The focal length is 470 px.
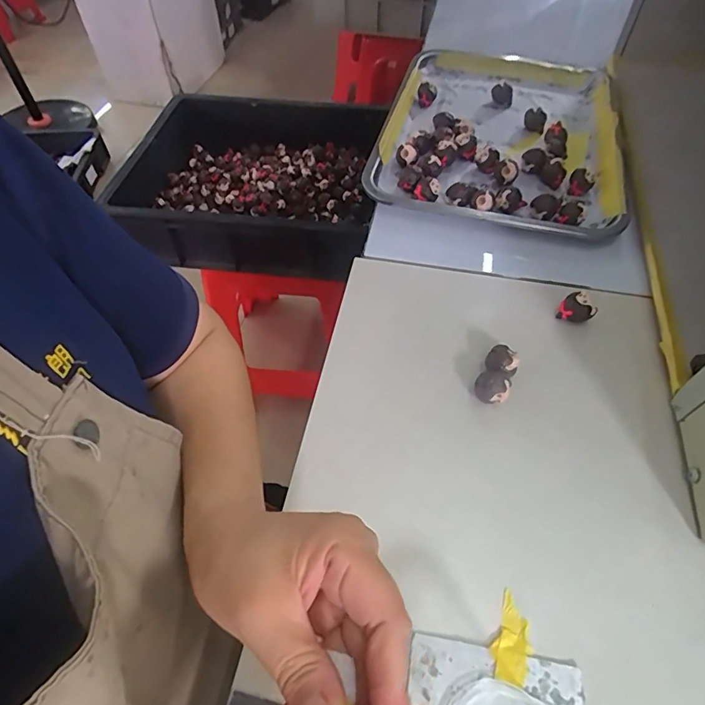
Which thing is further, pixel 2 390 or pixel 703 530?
pixel 703 530

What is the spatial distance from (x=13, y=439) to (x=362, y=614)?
15.4 centimetres

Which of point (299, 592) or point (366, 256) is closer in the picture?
point (299, 592)

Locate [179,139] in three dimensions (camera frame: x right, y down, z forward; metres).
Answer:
(-0.388, -0.478, 1.060)

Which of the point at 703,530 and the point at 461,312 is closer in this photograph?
the point at 703,530

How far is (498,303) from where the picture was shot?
0.42 metres

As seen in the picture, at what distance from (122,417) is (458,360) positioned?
24.6 centimetres

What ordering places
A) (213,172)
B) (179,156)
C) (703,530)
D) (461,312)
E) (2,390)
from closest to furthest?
(2,390), (703,530), (461,312), (213,172), (179,156)

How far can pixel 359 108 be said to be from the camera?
1.12m

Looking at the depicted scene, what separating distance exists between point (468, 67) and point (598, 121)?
0.20 metres

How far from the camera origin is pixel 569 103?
0.64 meters

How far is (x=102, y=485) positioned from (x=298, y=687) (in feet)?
0.40

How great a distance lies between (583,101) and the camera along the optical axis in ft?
2.04

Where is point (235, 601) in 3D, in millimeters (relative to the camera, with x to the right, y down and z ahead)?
(-46, 98, 187)

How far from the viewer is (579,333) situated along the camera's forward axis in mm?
400

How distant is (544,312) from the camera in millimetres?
408

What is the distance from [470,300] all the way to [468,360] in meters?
0.07

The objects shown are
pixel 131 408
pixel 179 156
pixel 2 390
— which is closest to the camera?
pixel 2 390

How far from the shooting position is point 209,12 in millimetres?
2290

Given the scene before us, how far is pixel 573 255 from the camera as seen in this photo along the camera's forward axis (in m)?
0.45

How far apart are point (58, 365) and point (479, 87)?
24.75 inches

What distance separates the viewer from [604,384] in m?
0.37

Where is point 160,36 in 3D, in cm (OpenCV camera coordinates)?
(-79.8, -131.5, 196.7)
